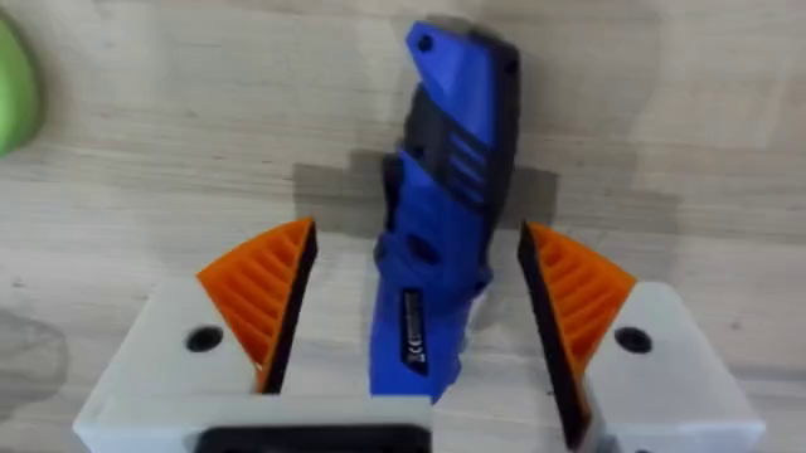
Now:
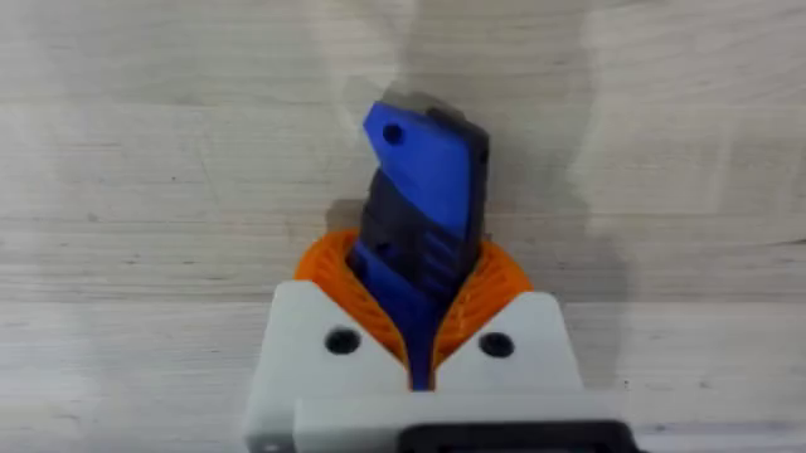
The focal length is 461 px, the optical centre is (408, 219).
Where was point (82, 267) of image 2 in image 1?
[178, 159]
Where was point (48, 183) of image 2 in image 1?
[159, 78]
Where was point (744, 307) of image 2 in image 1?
[787, 252]
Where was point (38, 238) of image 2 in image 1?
[145, 129]
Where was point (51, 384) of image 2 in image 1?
[140, 267]
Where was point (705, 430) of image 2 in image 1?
[735, 379]
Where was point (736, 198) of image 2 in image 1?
[787, 135]
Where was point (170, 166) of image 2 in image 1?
[262, 69]
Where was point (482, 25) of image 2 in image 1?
out of view
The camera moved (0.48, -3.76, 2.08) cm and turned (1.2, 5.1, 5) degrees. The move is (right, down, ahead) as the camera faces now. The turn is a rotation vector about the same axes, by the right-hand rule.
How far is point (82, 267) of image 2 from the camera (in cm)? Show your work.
Match in image 1: (178, 159)
Lens distortion: small
Corrected for the turn = (178, 159) rotated by (-1.2, -5.1, -5) degrees = (121, 189)
Disparity in y = 189 - 267 = -78 px
Pixels from centre = 189 - 219 = -30 px
Depth = (focal length * move down - pixels from centre * move ahead) / disparity = (461 * (-3.76) - (-30) * 2.08) / (-78) = (-1733.36 - (-62.4)) / (-78) = -1670.96 / (-78) = 21.4 cm
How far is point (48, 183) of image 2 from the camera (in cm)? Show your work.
Match in image 1: (159, 78)
Lens distortion: small
Corrected for the turn = (159, 78) rotated by (-1.2, -5.1, -5) degrees = (93, 106)
Disparity in y = 106 - 183 = -77 px
Pixels from centre = 106 - 219 = -113 px
Depth = (focal length * move down - pixels from centre * move ahead) / disparity = (461 * (-3.76) - (-113) * 2.08) / (-77) = (-1733.36 - (-235.04)) / (-77) = -1498.32 / (-77) = 19.5 cm
